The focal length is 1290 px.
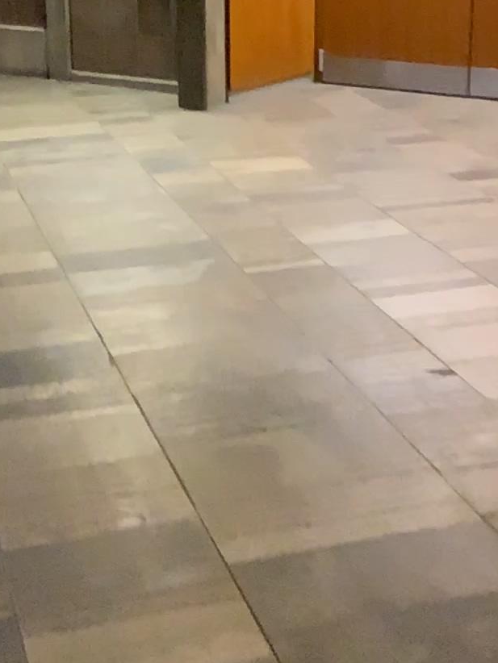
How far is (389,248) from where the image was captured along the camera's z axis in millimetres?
4690

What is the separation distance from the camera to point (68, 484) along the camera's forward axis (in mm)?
3065

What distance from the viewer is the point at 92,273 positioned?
14.4 feet

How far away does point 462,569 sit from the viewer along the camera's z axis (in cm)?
276

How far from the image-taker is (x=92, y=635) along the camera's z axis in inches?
99.9

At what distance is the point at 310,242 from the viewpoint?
15.5 feet

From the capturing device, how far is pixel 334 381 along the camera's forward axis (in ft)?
11.9

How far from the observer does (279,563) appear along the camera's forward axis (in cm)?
277
